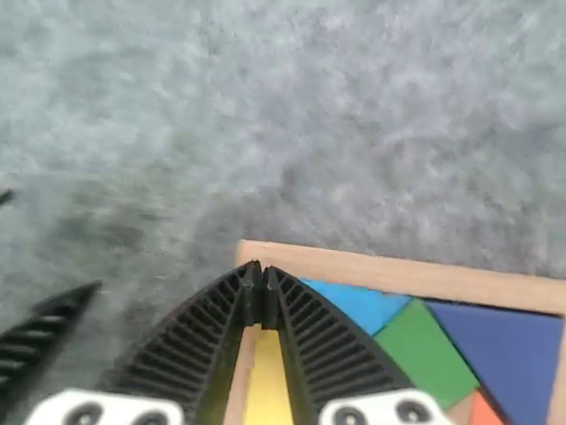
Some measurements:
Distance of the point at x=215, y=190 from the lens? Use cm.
13.3 centimeters
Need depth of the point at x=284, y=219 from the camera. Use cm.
13.4 centimeters
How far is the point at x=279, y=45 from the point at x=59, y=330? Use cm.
10.4 centimeters
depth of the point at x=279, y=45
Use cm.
13.2 centimeters
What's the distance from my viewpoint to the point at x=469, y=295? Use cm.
13.4 centimeters
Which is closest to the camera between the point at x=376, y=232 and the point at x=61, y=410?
The point at x=61, y=410
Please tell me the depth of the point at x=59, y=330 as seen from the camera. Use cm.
9.3 centimeters
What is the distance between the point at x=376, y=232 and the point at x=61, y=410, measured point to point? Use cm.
10.2 centimeters
